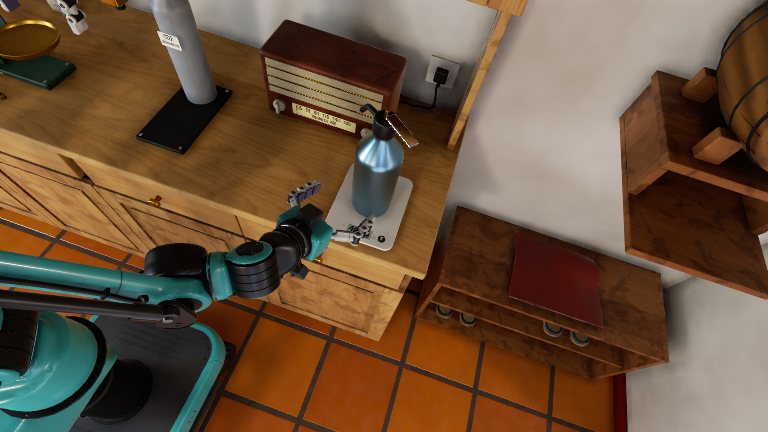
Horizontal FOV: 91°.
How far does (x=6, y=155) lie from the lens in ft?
3.66

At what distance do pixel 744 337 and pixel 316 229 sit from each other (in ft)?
4.63

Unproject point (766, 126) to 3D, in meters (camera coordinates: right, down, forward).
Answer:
(0.627, -0.147, 0.621)

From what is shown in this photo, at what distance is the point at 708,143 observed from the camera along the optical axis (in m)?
0.72

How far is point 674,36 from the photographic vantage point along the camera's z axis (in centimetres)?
82.7

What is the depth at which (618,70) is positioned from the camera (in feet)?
3.02

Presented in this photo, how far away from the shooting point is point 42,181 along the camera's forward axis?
1.21 metres

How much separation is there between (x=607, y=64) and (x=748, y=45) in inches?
10.56

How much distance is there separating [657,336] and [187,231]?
164.2 centimetres

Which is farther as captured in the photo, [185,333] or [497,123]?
[185,333]

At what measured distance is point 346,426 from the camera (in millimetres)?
1466

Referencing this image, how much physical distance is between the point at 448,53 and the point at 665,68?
511 mm

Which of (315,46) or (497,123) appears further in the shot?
(497,123)

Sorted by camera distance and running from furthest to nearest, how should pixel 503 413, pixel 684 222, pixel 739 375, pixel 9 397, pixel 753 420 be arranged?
pixel 503 413
pixel 739 375
pixel 753 420
pixel 684 222
pixel 9 397

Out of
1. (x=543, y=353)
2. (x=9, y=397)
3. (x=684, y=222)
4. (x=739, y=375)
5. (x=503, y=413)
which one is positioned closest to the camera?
(x=9, y=397)

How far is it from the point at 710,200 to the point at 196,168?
4.028ft

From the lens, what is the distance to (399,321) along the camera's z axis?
1.70 metres

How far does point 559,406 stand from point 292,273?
148.6cm

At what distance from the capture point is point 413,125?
1.11 metres

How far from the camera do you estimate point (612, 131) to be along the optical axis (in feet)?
3.48

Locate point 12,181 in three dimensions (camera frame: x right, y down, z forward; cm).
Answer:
(-127.8, -11.9, 130.3)

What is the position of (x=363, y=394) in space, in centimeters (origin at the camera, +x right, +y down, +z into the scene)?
(-8.3, 72.2, 153.1)

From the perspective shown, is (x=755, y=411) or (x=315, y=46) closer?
(x=315, y=46)
